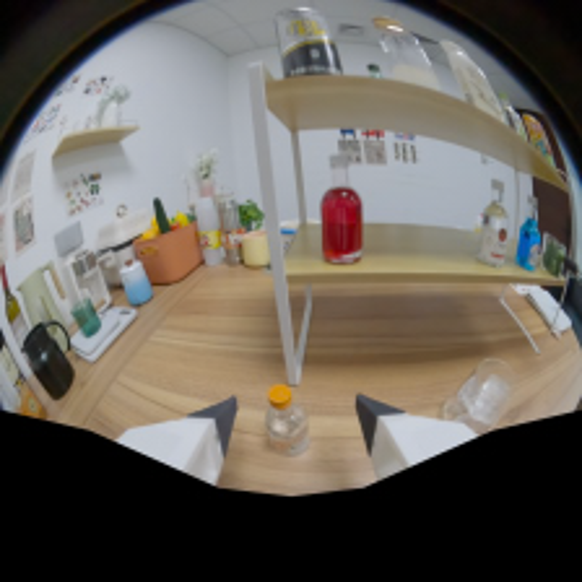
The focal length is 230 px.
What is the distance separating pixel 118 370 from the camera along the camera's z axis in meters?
0.30

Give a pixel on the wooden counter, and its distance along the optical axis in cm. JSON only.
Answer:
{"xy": [391, 344], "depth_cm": 32.3}

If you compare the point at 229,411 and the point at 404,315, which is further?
the point at 404,315

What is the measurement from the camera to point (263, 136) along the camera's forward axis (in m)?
0.14

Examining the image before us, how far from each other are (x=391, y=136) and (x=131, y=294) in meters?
2.09

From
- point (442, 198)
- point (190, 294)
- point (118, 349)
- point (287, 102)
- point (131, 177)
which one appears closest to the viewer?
point (287, 102)

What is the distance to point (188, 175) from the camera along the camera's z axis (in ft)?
3.71

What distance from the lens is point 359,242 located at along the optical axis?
201 millimetres

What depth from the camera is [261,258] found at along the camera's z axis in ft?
2.04

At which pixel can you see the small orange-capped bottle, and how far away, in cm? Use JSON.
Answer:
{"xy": [284, 419], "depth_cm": 16.3}

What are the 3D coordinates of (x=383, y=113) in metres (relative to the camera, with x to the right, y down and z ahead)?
(0.102, -0.200, 0.174)

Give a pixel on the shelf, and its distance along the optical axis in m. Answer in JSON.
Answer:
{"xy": [430, 268], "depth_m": 0.181}

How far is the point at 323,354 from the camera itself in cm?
32.4

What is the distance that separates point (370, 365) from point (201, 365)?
0.25m

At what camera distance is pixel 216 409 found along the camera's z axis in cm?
10.4

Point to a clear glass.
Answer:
[479,391]

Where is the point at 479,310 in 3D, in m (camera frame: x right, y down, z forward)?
(0.396, 0.038, 0.351)

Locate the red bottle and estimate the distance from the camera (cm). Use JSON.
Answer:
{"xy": [341, 224], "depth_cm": 18.6}

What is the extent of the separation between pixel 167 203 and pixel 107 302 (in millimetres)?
729

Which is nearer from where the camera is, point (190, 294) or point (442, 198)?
point (190, 294)

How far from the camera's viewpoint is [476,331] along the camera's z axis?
304mm

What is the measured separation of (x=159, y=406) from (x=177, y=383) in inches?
1.97
